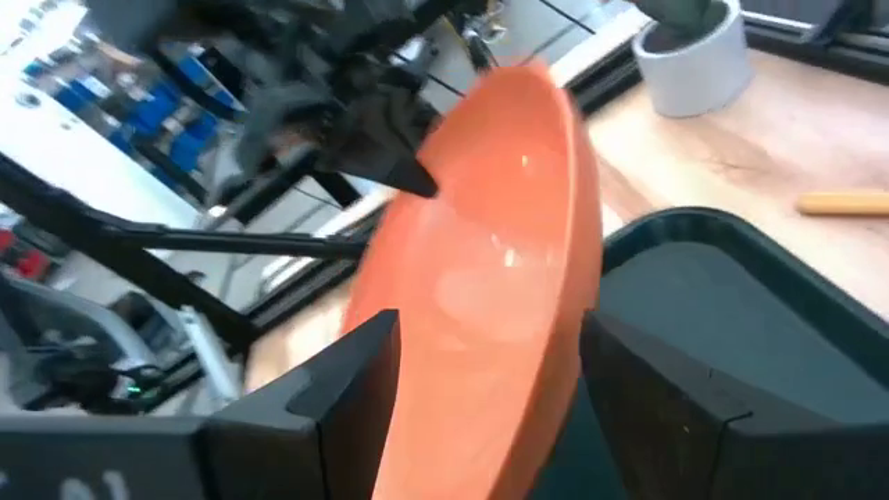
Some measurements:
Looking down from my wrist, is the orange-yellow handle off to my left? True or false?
False
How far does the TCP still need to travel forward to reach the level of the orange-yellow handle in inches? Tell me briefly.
Around 8 inches to go.
